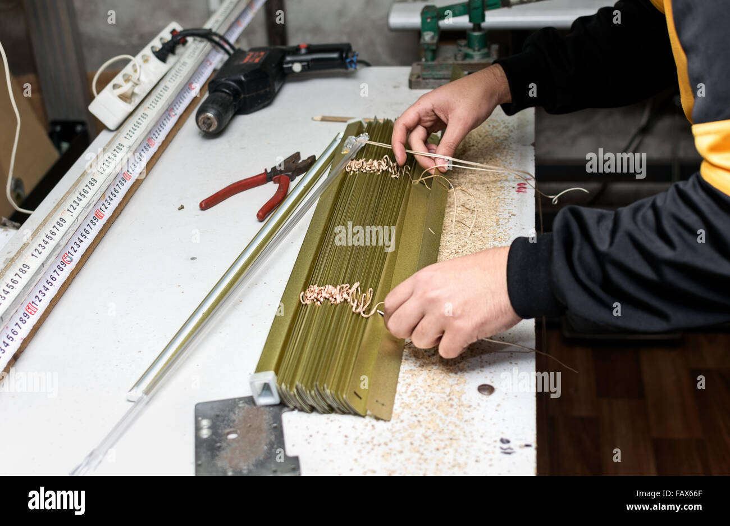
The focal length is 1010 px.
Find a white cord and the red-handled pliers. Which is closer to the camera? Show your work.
White cord: pixel (112, 61), depth ≈ 154.4 cm
Red-handled pliers: pixel (263, 178), depth ≈ 138.3 cm
Depths: 138.3 < 154.4
Closer: red-handled pliers
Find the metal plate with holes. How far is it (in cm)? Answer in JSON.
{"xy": [241, 439], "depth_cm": 104.5}
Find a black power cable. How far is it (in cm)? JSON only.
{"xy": [194, 34], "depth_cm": 163.2}
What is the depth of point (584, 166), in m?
2.147
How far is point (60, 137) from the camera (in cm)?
209.5
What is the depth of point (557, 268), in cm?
102.3
